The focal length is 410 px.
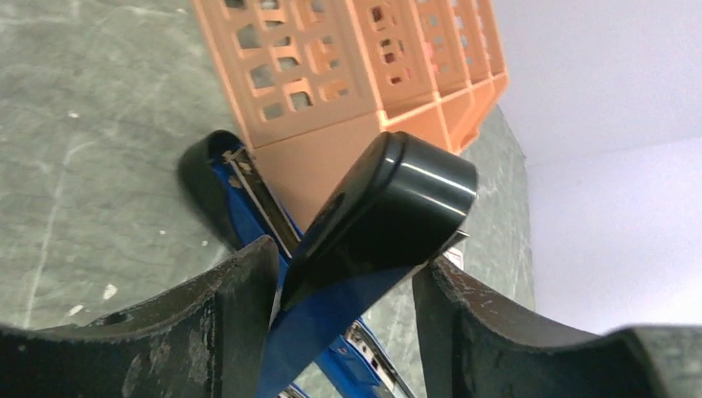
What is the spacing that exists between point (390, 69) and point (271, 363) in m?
0.190

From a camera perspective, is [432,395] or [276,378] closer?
[432,395]

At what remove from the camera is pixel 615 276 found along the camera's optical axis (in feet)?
2.588

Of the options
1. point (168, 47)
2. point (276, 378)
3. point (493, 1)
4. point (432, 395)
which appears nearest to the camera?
point (432, 395)

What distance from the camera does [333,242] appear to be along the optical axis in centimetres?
10.6

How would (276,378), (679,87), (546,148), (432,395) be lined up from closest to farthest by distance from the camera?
(432,395) < (276,378) < (679,87) < (546,148)

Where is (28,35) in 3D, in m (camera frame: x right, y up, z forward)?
(-0.121, 0.061, 0.156)

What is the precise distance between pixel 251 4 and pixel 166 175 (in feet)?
0.304

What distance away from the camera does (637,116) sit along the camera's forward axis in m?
0.765

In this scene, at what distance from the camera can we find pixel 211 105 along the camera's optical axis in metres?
0.221

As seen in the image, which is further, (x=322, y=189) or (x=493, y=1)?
(x=493, y=1)

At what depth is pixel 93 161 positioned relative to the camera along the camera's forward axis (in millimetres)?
168

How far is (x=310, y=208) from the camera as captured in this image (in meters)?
0.226

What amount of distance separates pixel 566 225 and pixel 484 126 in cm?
36.5

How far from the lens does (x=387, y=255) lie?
0.342ft

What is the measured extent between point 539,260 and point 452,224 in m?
0.885

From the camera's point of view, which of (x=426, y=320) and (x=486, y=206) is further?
(x=486, y=206)

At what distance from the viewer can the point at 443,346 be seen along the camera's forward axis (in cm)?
9.4

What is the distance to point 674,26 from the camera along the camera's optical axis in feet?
1.904

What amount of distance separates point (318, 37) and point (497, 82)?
30.9 centimetres

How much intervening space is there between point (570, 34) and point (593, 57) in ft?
0.221

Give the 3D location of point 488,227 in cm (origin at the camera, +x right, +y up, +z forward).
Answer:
(20.7, -4.3, 61.4)

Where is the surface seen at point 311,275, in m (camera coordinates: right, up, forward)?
(-0.011, -0.021, 0.115)
